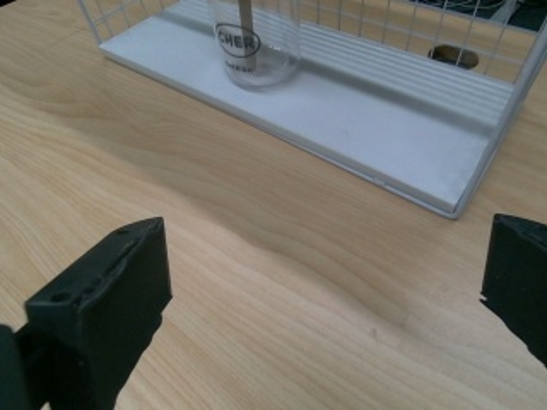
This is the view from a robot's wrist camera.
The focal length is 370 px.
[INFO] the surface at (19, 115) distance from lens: 0.37 metres
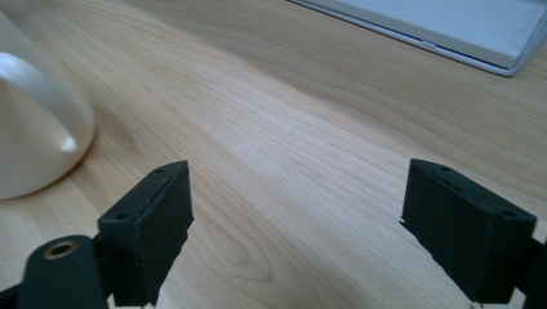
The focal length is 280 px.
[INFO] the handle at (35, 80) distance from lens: 0.12 metres
